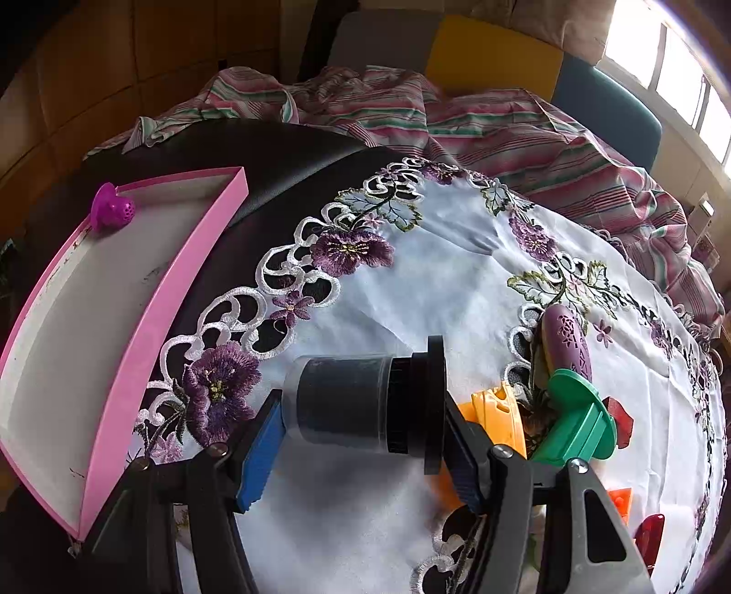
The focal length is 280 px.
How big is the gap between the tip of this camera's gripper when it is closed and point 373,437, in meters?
0.033

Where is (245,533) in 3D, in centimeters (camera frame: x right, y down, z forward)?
(-5.3, 10.0, 9.5)

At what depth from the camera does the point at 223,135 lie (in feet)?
1.212

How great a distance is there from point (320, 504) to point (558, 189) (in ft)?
1.738

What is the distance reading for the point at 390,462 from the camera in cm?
12.7

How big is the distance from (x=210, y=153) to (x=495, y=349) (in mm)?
438

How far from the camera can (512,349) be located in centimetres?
17.4

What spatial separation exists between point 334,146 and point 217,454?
0.384 meters

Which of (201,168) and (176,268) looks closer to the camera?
(176,268)

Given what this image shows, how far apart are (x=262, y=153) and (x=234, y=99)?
385 mm

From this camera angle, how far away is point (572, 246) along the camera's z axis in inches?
10.01

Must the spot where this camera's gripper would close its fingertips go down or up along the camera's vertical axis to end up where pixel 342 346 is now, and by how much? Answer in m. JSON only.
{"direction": "up", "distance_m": 0.021}

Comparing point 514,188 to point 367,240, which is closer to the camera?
point 367,240

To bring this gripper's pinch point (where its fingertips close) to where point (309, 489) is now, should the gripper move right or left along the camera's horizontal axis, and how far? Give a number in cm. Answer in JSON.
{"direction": "left", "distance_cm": 2.5}

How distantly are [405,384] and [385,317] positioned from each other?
80mm

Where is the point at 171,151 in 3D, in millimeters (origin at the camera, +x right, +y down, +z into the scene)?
(-326, -292, 343)

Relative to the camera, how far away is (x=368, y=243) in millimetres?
211

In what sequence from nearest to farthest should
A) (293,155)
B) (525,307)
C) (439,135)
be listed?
(525,307) < (293,155) < (439,135)

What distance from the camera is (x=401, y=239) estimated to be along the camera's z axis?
0.717 feet

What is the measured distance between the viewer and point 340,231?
215mm

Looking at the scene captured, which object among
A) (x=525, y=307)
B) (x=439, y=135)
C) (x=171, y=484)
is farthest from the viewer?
(x=439, y=135)

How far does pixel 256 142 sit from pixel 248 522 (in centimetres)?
44.8

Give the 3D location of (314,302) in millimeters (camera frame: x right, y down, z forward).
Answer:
(-28, -11, 175)

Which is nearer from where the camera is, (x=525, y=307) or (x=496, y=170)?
(x=525, y=307)

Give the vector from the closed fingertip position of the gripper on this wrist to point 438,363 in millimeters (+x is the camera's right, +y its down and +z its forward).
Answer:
(27, -21, -33)

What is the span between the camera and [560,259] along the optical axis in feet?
0.780

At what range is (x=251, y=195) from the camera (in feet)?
0.815
